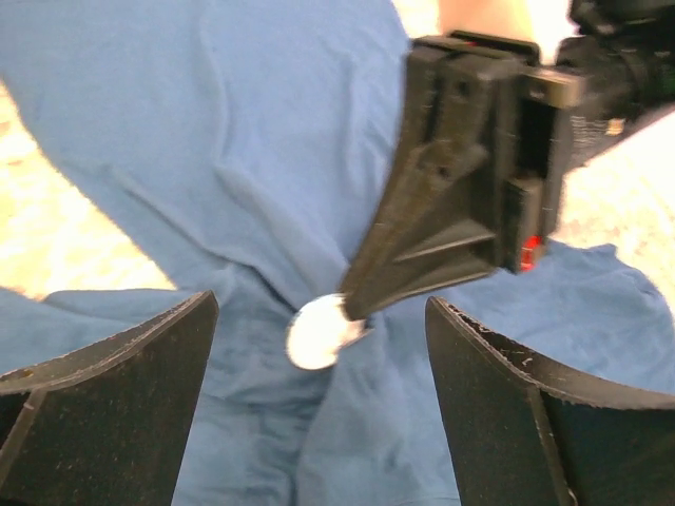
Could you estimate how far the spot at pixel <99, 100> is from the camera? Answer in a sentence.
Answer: I'd say 0.35 meters.
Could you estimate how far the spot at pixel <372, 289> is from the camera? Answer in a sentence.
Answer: I'd say 0.20 meters.
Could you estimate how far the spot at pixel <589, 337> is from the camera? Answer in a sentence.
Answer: I'd say 0.39 meters.
